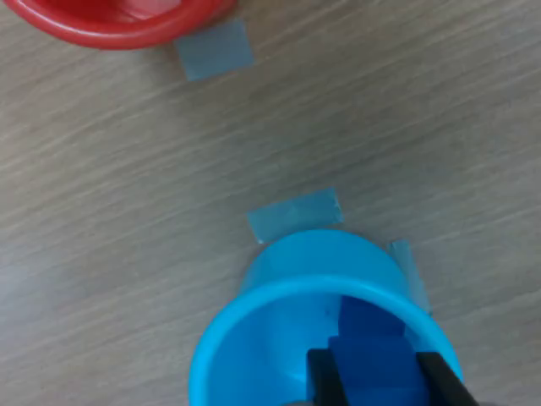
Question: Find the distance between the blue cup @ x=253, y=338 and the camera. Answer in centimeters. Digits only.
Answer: 25.0

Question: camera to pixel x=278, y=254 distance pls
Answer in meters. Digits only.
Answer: 0.226

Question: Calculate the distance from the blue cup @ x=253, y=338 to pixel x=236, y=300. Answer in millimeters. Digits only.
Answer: 74

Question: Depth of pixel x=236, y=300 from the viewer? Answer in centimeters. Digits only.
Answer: 18.3

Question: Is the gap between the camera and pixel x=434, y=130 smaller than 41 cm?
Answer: yes

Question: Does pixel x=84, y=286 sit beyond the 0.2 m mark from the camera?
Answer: yes

